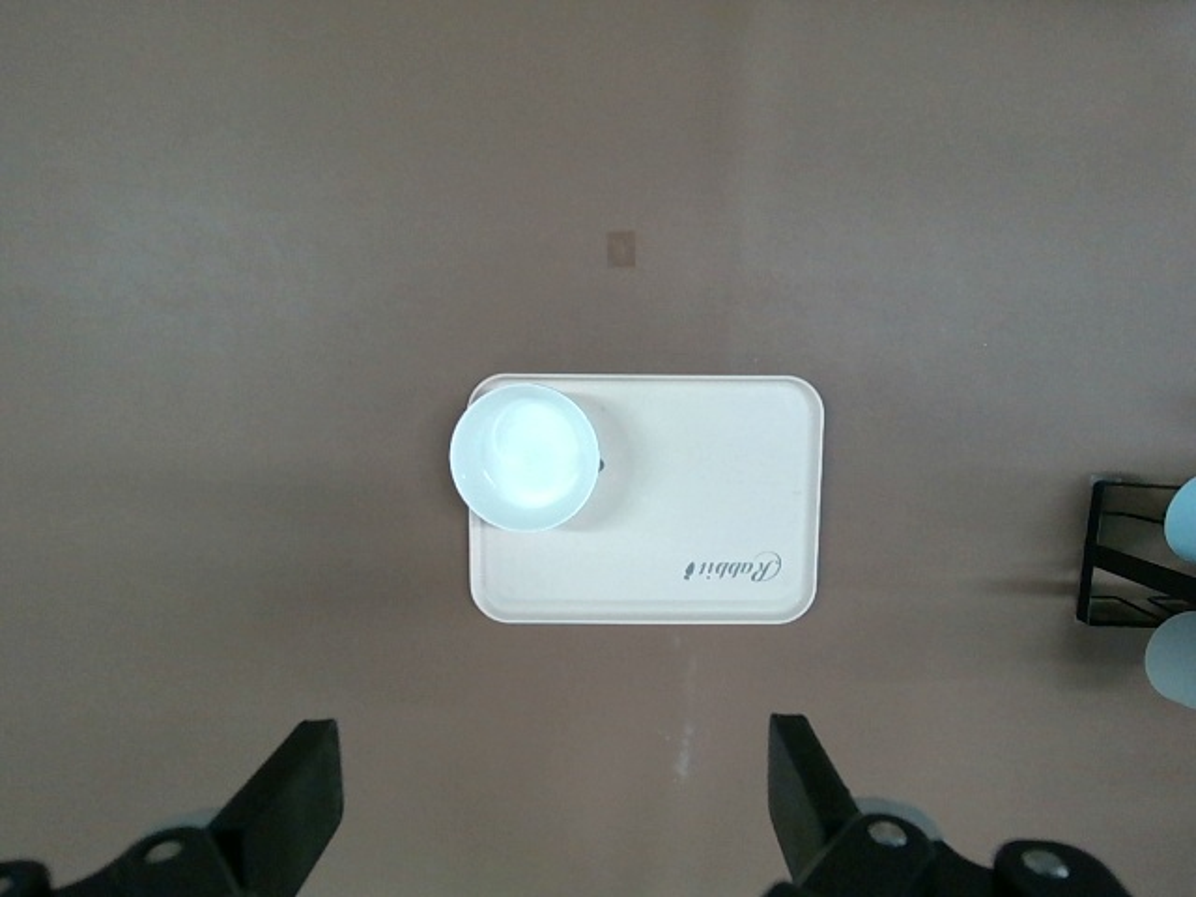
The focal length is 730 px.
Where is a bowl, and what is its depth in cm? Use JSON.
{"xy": [526, 458], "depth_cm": 61.5}
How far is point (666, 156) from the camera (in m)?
0.602
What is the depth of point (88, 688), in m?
0.655
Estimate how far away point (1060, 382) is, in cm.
62.7
